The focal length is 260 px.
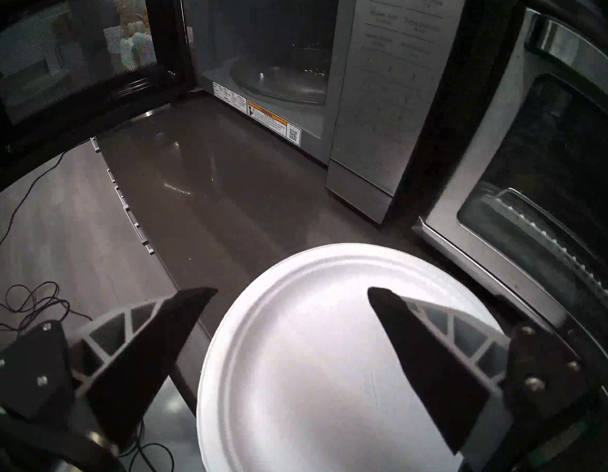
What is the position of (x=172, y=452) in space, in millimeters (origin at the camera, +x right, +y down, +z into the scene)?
(-405, 689, 674)

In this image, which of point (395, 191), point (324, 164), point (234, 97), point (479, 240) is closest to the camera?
point (479, 240)

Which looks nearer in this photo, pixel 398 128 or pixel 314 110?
pixel 398 128

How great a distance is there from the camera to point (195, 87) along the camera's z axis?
0.493 metres

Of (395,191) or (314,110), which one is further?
(314,110)

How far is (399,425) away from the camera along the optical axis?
6.91 inches

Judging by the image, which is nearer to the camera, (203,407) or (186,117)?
(203,407)

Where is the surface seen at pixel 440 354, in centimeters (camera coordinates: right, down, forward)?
(3.9, 3.4, 7.0)

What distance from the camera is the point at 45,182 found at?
147.1cm

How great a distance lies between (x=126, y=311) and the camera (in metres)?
0.077

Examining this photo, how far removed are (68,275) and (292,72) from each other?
141.2 centimetres

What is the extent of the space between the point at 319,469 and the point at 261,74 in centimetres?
55.8

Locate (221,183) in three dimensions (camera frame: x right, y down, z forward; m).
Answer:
(-0.110, -0.069, 0.331)

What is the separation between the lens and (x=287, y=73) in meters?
0.461

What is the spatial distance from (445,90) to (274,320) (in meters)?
0.221

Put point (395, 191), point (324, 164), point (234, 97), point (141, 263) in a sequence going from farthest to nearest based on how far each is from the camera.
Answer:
point (141, 263) → point (234, 97) → point (324, 164) → point (395, 191)

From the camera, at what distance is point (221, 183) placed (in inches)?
13.02

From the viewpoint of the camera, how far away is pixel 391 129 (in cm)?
21.4

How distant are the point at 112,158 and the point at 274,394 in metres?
0.402

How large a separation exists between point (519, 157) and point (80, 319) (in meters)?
1.456

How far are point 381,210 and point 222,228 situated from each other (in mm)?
175

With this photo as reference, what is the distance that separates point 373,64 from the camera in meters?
0.192

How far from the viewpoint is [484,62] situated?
0.142 m
